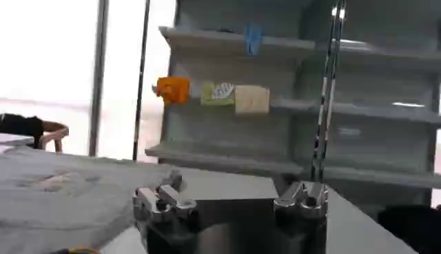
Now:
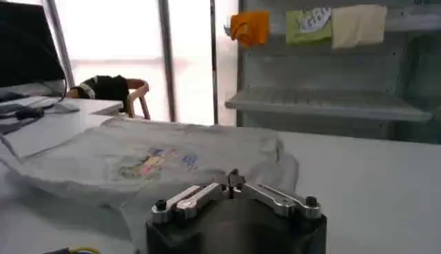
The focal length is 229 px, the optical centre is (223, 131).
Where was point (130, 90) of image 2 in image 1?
[45, 133]
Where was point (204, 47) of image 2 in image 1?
[133, 101]
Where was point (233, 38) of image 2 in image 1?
[158, 95]
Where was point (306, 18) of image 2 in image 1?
[216, 88]
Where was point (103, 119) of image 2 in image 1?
[6, 148]
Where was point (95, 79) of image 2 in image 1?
[2, 116]
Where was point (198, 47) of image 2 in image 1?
[127, 100]
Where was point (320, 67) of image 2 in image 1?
[231, 128]
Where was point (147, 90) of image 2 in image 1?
[67, 134]
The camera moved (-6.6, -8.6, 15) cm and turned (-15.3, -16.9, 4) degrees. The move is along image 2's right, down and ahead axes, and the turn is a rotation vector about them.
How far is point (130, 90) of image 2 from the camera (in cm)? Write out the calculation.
Match in image 1: (45, 133)
Lens distortion: small
Corrected for the turn = (45, 133) rotated by (15.3, 16.9, -4) degrees = (131, 84)
Parallax in y = 84 - 90 = -6 px, too small to triangulate
Estimated depth: about 202.0 cm
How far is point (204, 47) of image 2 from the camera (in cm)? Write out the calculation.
Match in image 1: (133, 101)
Lens distortion: small
Corrected for the turn = (133, 101) rotated by (15.3, 16.9, -4) degrees = (198, 43)
Parallax in x = 198 - 204 = -6 px, too small to triangulate
Estimated depth: about 175.4 cm
